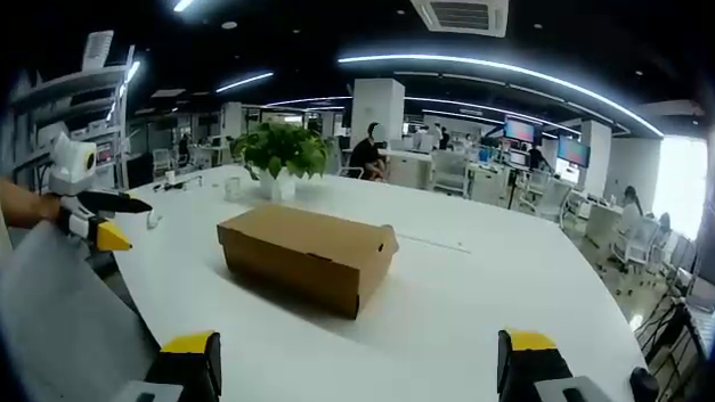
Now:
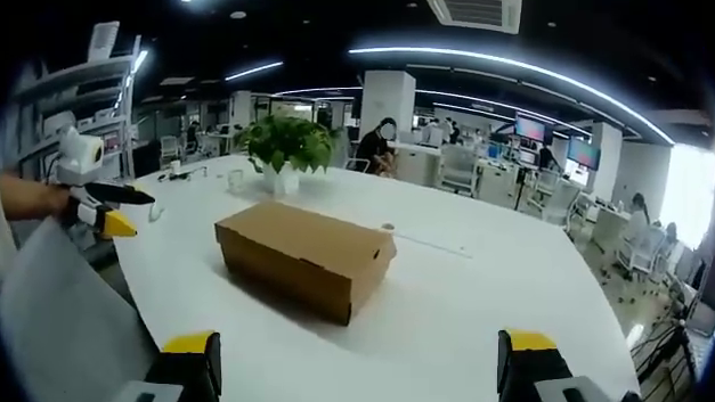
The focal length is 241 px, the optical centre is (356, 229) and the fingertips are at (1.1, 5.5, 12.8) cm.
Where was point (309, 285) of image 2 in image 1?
[315, 280]
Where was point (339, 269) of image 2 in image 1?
[346, 261]
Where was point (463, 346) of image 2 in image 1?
[468, 337]
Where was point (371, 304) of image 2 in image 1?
[375, 299]
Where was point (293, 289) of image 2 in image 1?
[299, 285]
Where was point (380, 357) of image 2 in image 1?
[387, 350]
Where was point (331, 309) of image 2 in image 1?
[338, 303]
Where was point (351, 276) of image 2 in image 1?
[359, 267]
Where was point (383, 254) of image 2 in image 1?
[387, 248]
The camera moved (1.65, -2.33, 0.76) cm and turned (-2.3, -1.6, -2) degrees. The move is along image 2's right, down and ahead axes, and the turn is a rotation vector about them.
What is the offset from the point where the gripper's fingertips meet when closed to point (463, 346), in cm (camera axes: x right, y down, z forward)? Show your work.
In image 1: (468, 337)
Lens distortion: too large to triangulate
Estimated depth ≈ 29.9 cm
Right of the camera ≈ 15.7 cm
Down from the camera ≈ 17.3 cm
Offset = (right, down, depth) - fingertips = (15.7, 17.3, 29.9) - (1.1, 5.5, 12.8) = (14.6, 11.8, 17.1) cm
If I closed now, would that point be between the fingertips? no
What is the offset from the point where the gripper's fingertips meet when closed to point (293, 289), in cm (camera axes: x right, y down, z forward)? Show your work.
In image 1: (299, 285)
Lens distortion: too large to triangulate
Estimated depth ≈ 35.6 cm
Right of the camera ≈ -9.8 cm
Down from the camera ≈ 9.4 cm
Offset = (right, down, depth) - fingertips = (-9.8, 9.4, 35.6) - (1.1, 5.5, 12.8) = (-10.9, 3.9, 22.8) cm
If I closed now, would that point be between the fingertips? no
